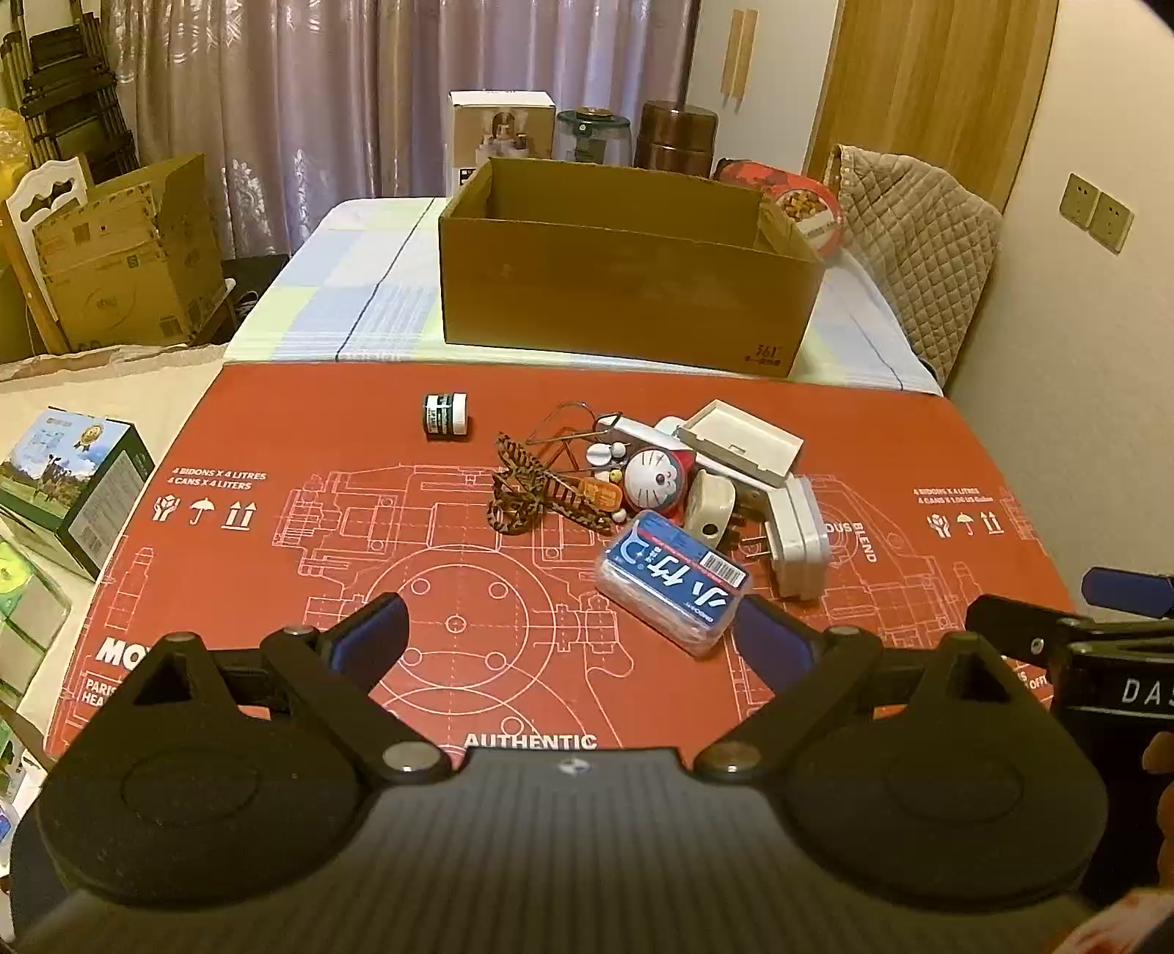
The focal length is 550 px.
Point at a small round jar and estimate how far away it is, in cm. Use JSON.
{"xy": [445, 415], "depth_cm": 39.8}
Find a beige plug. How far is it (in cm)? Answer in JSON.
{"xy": [709, 507], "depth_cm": 32.9}
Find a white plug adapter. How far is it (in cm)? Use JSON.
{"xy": [797, 544], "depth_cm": 29.8}
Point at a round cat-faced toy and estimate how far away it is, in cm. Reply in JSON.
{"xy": [654, 478], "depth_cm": 34.6}
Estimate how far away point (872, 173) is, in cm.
70.5
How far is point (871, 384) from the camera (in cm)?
52.5
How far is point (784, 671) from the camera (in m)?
0.107
